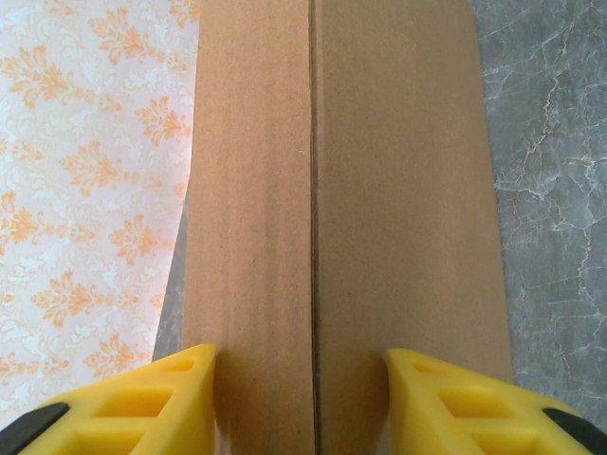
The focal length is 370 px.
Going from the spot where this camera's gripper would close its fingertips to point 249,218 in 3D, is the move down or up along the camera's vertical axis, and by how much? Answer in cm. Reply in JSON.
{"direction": "up", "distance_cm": 3.7}

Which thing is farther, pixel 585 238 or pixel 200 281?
pixel 585 238

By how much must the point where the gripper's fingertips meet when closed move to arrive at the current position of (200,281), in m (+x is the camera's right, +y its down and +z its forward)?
(-0.026, -0.021, 0.001)

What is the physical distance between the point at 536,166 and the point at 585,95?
0.039 meters

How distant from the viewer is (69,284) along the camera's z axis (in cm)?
39.5

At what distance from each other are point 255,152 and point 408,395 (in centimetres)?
6.2

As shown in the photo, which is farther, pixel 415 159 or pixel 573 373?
pixel 573 373

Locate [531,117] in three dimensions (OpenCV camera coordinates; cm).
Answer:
(12.5, -6.0, 19.8)

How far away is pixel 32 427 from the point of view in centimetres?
5.8

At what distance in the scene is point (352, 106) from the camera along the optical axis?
0.301 ft

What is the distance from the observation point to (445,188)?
0.419 ft

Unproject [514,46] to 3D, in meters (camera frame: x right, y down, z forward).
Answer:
(0.122, -0.103, 0.209)

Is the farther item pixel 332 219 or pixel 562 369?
pixel 562 369

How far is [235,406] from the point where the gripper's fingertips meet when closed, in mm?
20

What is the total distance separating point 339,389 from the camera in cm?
7.7

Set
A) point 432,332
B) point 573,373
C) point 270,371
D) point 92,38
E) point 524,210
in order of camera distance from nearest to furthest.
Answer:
point 270,371 < point 432,332 < point 573,373 < point 524,210 < point 92,38

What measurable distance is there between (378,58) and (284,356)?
8.4 cm

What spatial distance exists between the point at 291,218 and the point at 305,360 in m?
0.029

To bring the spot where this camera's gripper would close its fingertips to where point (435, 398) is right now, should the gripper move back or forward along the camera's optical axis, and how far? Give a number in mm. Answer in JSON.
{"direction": "back", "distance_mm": 27}

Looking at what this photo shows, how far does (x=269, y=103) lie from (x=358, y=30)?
0.034m

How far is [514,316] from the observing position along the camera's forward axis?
0.191 meters

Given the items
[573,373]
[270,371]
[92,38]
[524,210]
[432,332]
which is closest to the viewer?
[270,371]

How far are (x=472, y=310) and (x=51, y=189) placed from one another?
0.398 metres

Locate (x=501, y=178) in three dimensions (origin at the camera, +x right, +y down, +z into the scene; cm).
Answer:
(11.2, -2.7, 20.4)

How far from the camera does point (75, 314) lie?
0.403 meters

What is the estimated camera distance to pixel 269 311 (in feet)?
0.263

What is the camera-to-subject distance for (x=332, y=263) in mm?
80
